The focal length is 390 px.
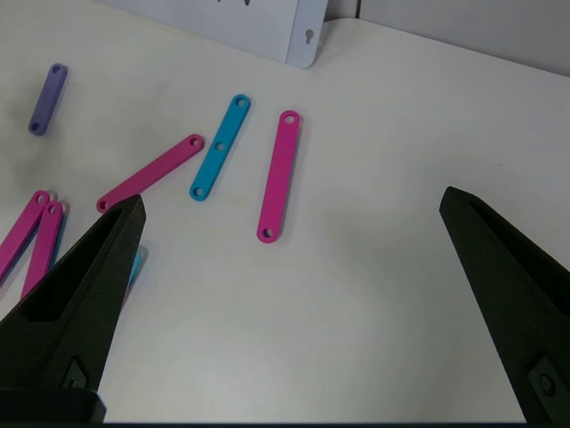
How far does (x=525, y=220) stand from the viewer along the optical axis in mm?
349

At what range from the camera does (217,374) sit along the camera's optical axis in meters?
0.341

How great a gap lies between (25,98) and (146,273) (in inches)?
10.42

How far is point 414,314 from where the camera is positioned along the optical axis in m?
0.338

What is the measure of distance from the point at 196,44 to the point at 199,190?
0.562 ft

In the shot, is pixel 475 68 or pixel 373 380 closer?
pixel 373 380

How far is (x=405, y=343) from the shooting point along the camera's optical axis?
33.3 cm

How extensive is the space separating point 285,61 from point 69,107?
25.0 cm

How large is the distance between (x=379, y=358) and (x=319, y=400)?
0.063 meters

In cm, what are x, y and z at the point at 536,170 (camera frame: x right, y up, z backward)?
(22.5, 3.9, -35.8)

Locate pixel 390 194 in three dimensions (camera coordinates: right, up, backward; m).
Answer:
(0.098, 0.018, -0.366)

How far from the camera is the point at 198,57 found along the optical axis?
0.423 m

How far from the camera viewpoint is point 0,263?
37.9cm

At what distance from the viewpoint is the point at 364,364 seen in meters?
0.332

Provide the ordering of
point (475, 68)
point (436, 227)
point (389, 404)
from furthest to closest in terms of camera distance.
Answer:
1. point (475, 68)
2. point (436, 227)
3. point (389, 404)

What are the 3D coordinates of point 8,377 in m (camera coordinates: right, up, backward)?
(-0.054, -0.032, -0.072)

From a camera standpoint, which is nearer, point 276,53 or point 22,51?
point 276,53

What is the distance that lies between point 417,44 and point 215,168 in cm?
24.0

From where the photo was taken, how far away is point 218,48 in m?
0.423

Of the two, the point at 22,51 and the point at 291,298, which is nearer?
the point at 291,298

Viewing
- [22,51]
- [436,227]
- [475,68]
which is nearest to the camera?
[436,227]

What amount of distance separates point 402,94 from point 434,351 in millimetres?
240

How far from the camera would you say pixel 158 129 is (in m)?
0.407
